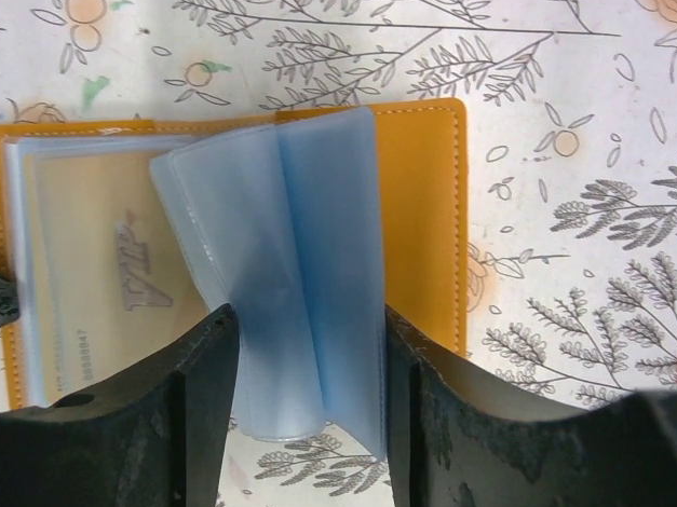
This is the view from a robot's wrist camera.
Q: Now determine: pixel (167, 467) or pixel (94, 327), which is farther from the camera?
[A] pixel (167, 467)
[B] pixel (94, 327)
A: B
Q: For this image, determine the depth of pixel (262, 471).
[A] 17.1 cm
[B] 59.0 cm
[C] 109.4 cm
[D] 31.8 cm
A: A
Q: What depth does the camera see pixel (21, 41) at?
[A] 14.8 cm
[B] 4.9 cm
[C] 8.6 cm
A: A
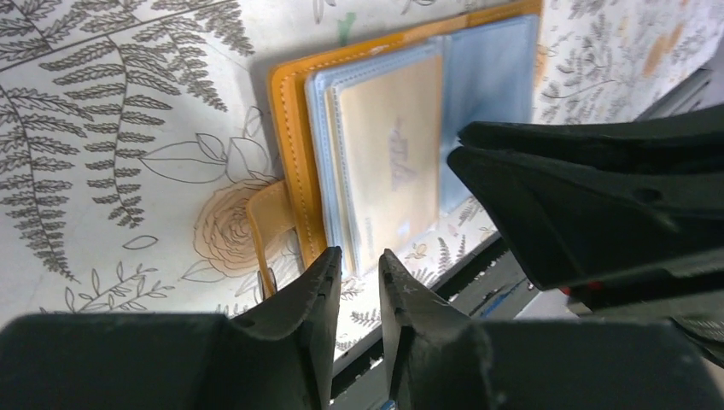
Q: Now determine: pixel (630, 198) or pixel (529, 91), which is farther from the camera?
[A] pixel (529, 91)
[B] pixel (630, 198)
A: A
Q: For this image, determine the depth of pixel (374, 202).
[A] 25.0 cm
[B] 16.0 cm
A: B
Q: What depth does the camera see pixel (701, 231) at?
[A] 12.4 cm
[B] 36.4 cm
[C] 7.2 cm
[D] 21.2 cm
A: A
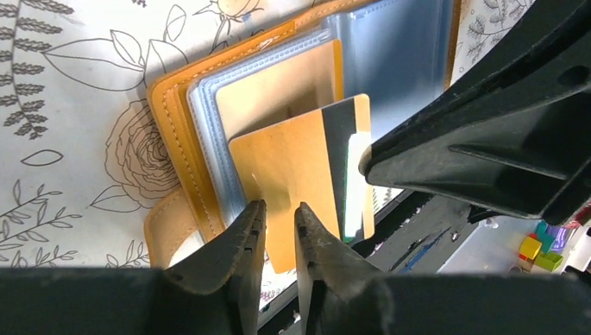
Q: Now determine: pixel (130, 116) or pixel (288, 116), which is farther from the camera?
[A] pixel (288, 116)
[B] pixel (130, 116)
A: A
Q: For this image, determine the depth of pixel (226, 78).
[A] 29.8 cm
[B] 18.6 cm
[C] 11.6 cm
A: C
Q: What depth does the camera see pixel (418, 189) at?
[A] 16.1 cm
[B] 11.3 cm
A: A
